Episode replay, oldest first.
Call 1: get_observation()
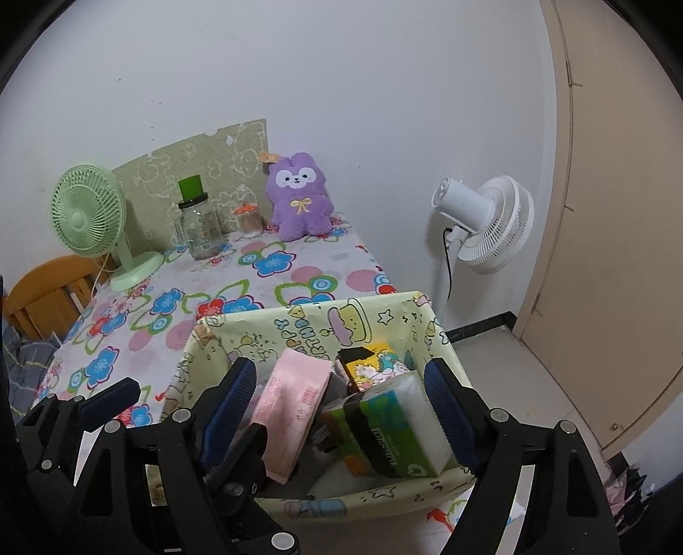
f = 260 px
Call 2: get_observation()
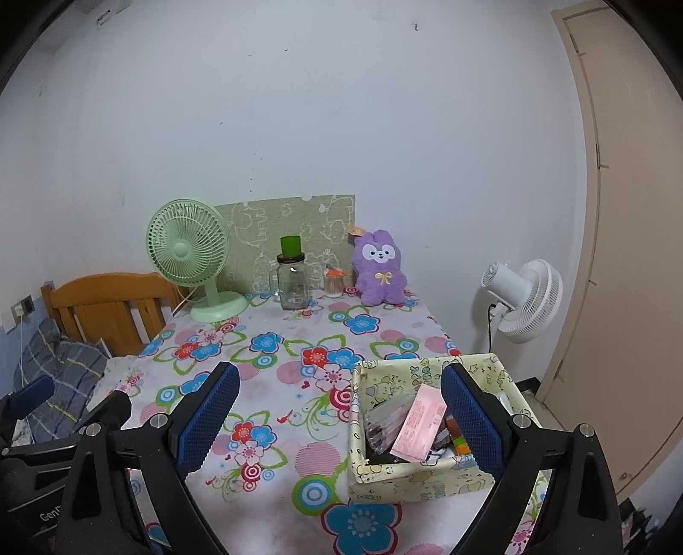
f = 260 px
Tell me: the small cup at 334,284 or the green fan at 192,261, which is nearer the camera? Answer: green fan
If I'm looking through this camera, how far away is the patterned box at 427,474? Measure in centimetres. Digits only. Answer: 18.0
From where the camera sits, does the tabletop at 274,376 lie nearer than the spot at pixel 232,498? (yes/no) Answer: no
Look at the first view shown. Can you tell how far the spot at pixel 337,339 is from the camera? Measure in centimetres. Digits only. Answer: 22.6
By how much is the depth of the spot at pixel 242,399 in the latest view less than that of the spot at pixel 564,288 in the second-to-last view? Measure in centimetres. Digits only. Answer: 41.4
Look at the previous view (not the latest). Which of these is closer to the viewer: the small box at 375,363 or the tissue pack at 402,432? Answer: tissue pack
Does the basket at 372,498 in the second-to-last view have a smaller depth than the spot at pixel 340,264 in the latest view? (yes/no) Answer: yes
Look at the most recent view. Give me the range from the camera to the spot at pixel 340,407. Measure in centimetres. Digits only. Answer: 37.6
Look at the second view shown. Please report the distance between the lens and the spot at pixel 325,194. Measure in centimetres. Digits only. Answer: 72.7
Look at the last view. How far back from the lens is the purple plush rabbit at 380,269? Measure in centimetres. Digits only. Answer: 69.1
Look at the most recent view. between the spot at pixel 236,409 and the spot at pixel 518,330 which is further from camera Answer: spot at pixel 518,330
